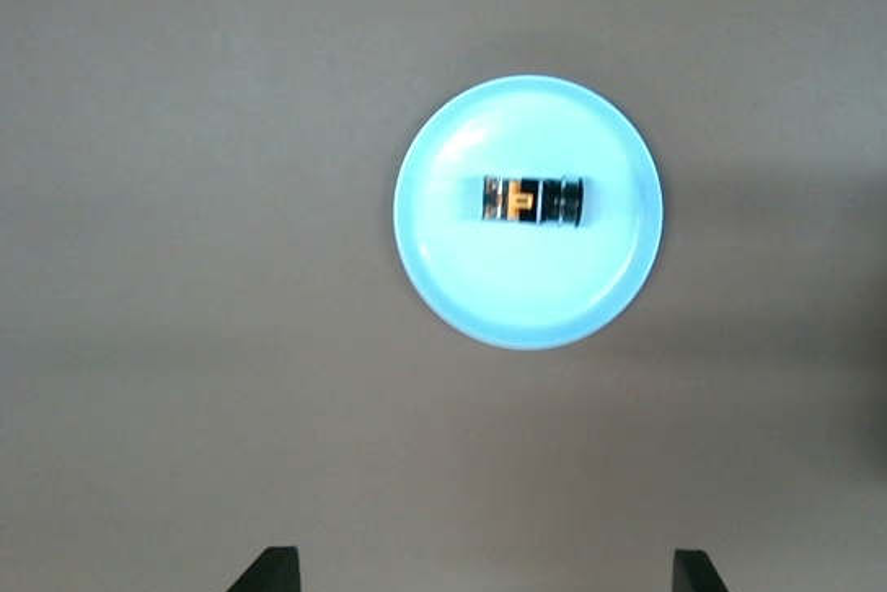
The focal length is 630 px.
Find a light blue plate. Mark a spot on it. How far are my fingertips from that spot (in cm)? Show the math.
Where the fingertips would meet: at (487, 583), depth ≈ 16.4 cm
Light blue plate: at (516, 284), depth ≈ 46.5 cm
Forward = object depth − fingertip depth = 46.5 − 16.4 = 30.1 cm
Right of the fingertips ≈ 0.2 cm
Down from the fingertips ≈ -10.6 cm
Straight-line distance = √(forward² + right² + down²) = √(30.1² + 0.2² + (-10.6)²) = 31.9 cm
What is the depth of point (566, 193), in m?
0.42
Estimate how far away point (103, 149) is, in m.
0.45
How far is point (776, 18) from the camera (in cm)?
41.3
